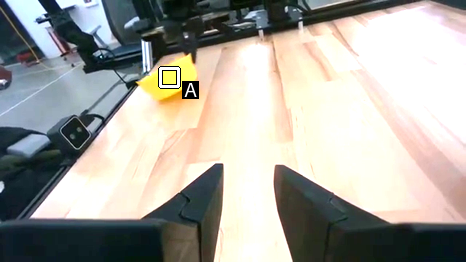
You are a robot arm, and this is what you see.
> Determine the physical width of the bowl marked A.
5.8 centimeters.
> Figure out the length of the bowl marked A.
11.0 centimeters.
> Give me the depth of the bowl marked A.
45.5 centimeters.
